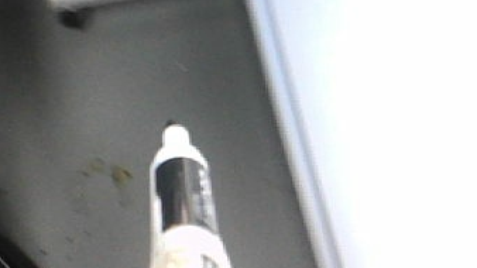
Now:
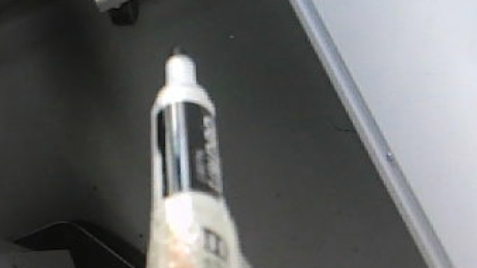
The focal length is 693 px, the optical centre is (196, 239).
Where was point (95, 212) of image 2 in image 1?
[0, 219]
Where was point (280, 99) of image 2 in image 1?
[217, 144]
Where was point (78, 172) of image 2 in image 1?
out of view
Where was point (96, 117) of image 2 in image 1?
[22, 118]
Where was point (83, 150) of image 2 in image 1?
[1, 150]
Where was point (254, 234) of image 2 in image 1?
out of view
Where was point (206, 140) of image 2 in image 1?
moved
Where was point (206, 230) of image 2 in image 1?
moved
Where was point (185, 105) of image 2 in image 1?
moved
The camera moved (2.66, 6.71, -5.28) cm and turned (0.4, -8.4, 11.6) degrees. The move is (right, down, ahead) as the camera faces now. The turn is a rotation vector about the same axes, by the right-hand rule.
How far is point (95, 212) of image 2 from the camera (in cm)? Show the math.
In image 1: (0, 219)
Lens distortion: small
Without the rotation = (0, 219) rotated by (-0.4, 8.4, -11.6) degrees = (106, 253)
Disparity in y = 253 - 212 = 41 px
Pixels from centre = 253 - 239 = 14 px
Depth = (focal length × move down - pixels from centre × move ahead) / disparity = (693 × 6.71 - 14 × (-5.28)) / 41 = (4650.03 - (-73.92)) / 41 = 4723.95 / 41 = 115.2 cm
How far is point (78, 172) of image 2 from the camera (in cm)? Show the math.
In image 1: out of view, so can't triangulate
Estimated depth ≈ 118.4 cm
